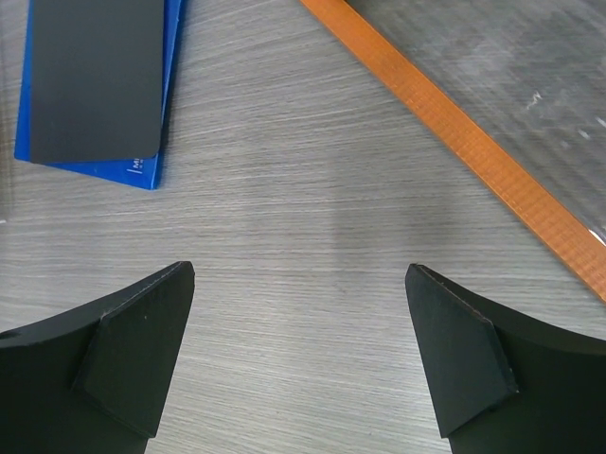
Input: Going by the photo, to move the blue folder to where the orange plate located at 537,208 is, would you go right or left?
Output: Right.
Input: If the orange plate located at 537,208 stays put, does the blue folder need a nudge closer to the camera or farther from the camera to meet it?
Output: Closer.
